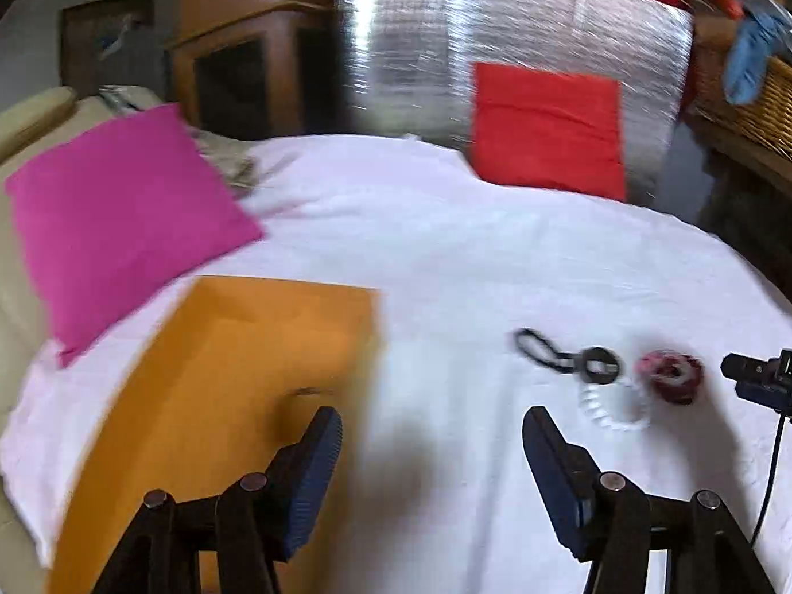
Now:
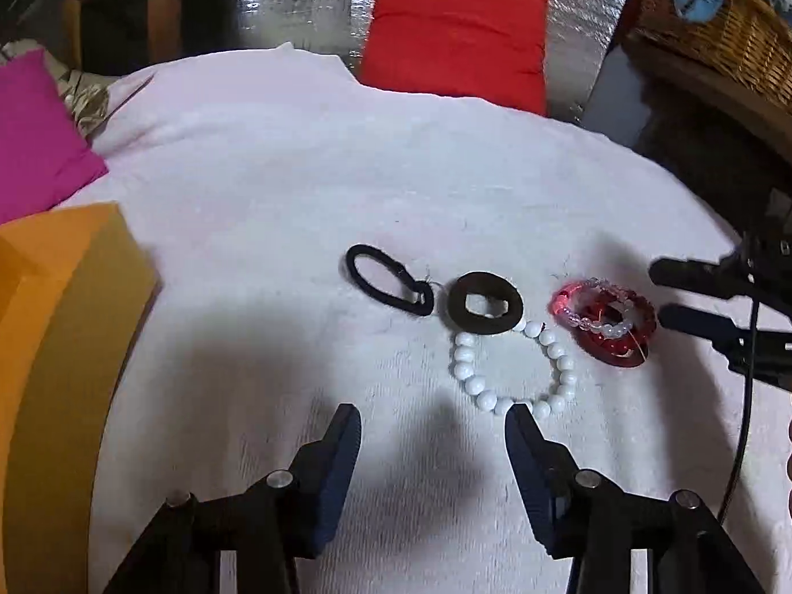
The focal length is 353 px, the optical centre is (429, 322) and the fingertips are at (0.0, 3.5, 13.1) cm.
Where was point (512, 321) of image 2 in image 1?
[616, 376]
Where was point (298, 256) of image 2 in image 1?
[479, 332]
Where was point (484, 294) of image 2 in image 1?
[600, 360]
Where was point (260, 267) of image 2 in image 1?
[455, 339]
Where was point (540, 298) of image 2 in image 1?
[632, 362]
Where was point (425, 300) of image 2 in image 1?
[566, 363]
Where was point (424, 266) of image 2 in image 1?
[563, 342]
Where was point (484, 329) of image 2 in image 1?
[601, 381]
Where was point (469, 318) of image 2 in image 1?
[592, 374]
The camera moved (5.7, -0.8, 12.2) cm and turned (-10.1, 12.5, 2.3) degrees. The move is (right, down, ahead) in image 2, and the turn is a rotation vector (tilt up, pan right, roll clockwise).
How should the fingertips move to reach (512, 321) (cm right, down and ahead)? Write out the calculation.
Match in image 1: (616, 376)
Lens distortion: too large to triangulate
Depth ≈ 18.9 cm
Right of the camera = (x - centre x) * depth / focal length = (512 - 429) * 18.9 / 353 = 4.4 cm
Down from the camera = (y - centre y) * depth / focal length = (321 - 322) * 18.9 / 353 = -0.1 cm
Offset = (right, down, depth) - fingertips = (4.4, -0.1, 18.9) - (0.0, 3.5, 13.1) = (4.4, -3.6, 5.8) cm
If I closed now, would that point be between the fingertips? no
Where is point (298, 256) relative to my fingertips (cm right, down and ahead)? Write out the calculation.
Match in image 1: (479, 332)
Lens distortion: too large to triangulate
Depth ≈ 21.1 cm
Right of the camera ≈ -8.3 cm
Down from the camera ≈ -4.2 cm
Offset = (right, down, depth) - fingertips = (-8.3, -4.2, 21.1) - (0.0, 3.5, 13.1) = (-8.3, -7.7, 8.0) cm
If I closed now, would that point be between the fingertips? no
